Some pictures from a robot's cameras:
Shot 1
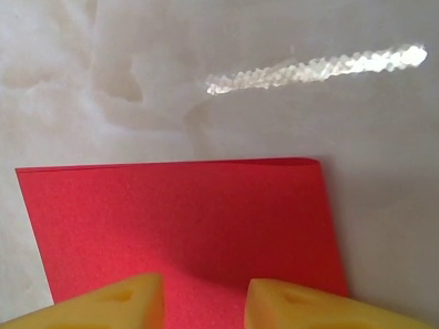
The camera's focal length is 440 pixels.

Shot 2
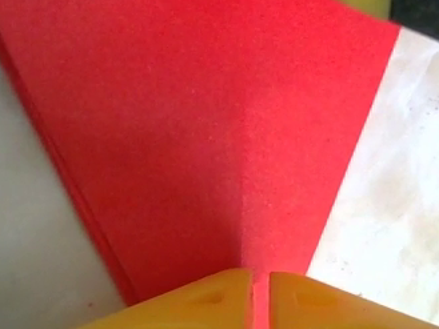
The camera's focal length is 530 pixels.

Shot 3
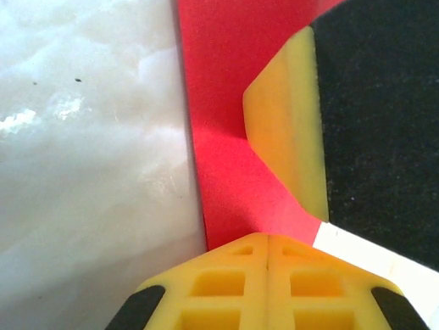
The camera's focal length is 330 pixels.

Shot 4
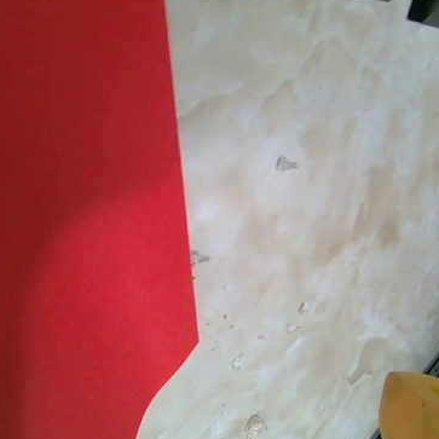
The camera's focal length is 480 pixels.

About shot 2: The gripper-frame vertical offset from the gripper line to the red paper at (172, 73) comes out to 4 cm up.
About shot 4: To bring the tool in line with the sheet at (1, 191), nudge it left.
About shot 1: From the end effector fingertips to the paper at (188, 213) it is 2 cm.
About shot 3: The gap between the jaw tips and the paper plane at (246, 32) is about 6 cm.
